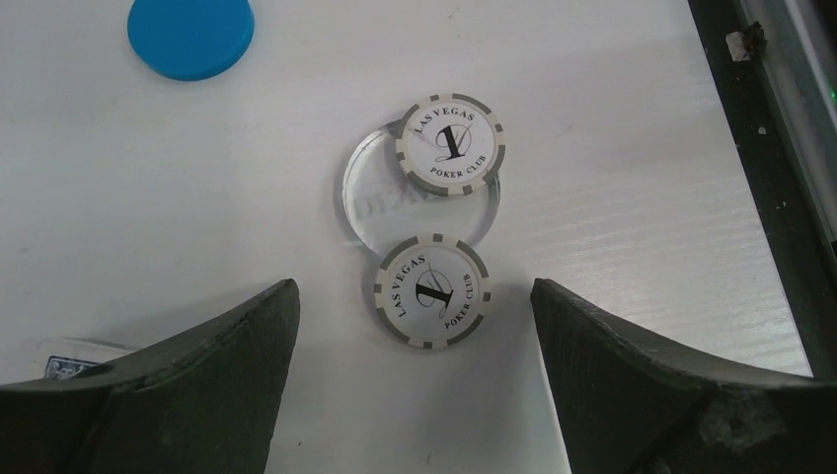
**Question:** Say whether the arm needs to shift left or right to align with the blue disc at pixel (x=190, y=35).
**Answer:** Left.

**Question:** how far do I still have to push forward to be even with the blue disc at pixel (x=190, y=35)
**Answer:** About 9.5 centimeters.

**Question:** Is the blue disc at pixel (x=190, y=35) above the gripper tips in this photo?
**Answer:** Yes.

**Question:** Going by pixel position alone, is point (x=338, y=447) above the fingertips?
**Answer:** No.

